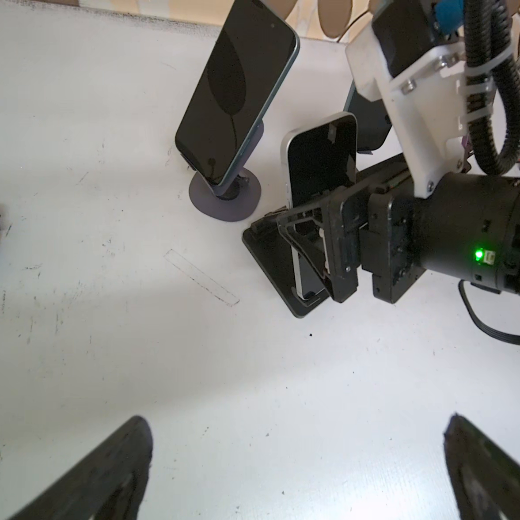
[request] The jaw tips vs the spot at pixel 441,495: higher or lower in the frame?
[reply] The jaw tips are higher in the frame.
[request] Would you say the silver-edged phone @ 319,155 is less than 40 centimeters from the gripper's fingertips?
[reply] Yes.
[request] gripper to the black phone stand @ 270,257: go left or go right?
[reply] Easy: left.
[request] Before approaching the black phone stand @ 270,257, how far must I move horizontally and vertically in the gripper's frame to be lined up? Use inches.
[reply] Move 1.2 inches to the left and 2.3 inches down.
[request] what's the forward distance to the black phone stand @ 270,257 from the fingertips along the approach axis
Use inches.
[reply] Something like 9.6 inches.
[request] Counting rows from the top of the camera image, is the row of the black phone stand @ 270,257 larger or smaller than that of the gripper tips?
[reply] The row number is smaller for the black phone stand @ 270,257.
